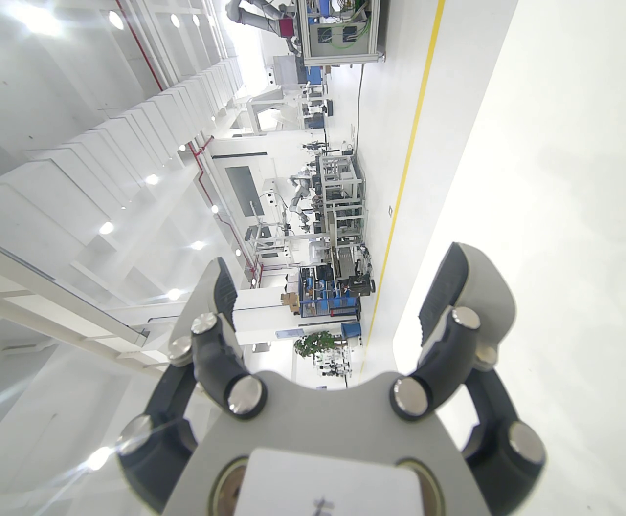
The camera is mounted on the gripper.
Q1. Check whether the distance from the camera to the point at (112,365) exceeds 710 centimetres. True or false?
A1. false

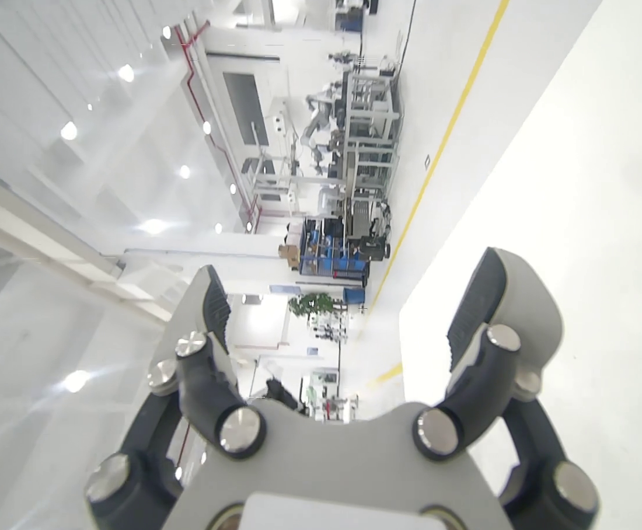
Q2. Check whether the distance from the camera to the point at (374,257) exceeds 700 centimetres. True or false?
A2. false

